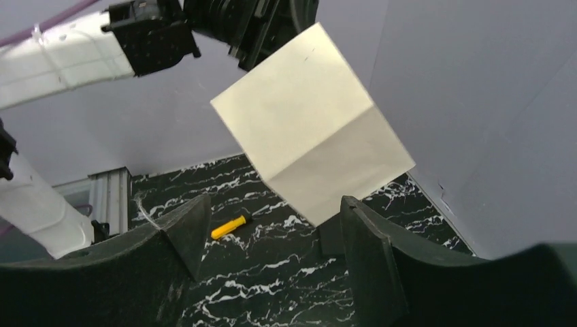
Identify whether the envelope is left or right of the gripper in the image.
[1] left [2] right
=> 2
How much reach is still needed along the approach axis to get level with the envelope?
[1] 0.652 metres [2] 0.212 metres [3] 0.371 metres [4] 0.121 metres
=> 4
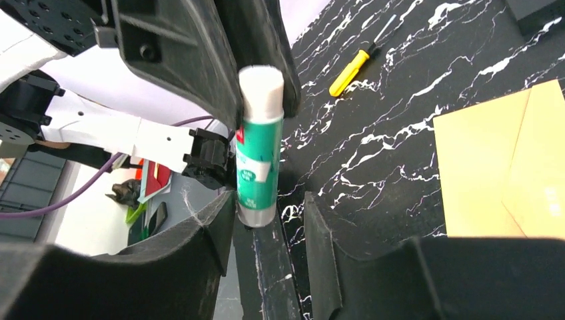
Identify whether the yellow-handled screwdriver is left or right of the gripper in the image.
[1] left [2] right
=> 2
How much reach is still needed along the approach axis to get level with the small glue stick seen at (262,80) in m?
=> 0.005 metres
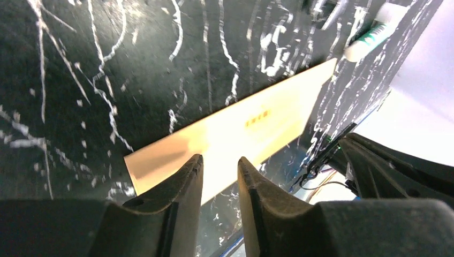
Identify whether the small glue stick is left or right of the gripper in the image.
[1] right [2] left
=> 1
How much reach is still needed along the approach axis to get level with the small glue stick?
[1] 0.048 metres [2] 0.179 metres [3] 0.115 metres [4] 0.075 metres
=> 2
